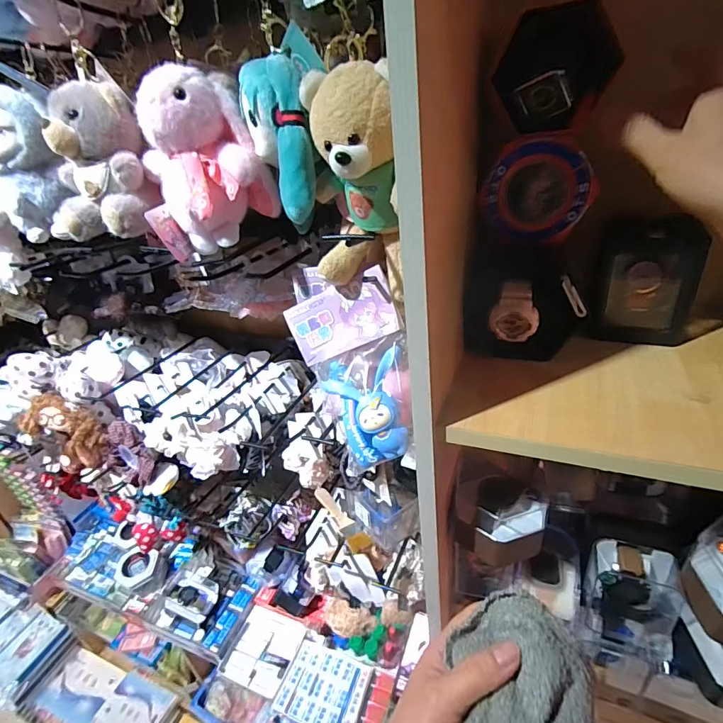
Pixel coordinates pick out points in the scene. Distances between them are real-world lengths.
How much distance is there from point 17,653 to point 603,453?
188.8cm

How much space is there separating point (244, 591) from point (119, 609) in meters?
0.30

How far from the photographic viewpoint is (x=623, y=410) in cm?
31.9

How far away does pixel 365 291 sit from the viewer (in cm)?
37.8

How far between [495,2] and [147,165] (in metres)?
0.36

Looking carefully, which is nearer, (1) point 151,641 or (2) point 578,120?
(2) point 578,120

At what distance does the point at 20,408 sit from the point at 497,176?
30.30 inches

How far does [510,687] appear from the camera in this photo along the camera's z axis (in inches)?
9.59

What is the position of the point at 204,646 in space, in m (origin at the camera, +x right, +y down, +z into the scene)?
(-0.322, 0.584, 0.854)

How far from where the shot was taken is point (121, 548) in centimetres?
103.2

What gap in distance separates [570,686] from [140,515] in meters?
0.82

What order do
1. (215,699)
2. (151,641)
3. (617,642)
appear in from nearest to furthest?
1. (617,642)
2. (215,699)
3. (151,641)

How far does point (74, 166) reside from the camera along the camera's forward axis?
0.40m

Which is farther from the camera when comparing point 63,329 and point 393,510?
point 63,329

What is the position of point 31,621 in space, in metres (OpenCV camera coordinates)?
(-1.131, 0.890, 1.427)

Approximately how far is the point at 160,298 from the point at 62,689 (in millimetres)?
1469

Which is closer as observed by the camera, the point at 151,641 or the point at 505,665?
the point at 505,665

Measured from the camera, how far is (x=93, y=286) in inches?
26.86

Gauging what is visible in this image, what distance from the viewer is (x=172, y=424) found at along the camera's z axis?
62.4 cm

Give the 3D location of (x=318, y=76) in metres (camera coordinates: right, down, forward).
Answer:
(-0.029, -0.193, 0.282)

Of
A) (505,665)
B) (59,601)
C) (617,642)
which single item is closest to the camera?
(505,665)

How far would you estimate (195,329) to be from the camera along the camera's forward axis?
77.0 cm

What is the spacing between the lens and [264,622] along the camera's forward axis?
887 mm
